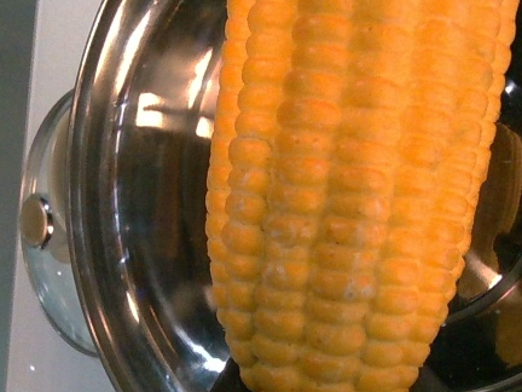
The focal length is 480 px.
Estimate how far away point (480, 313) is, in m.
0.224
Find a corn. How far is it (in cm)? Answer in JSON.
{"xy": [351, 167], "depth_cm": 6.3}
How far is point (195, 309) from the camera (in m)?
0.228
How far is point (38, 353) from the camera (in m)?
0.506
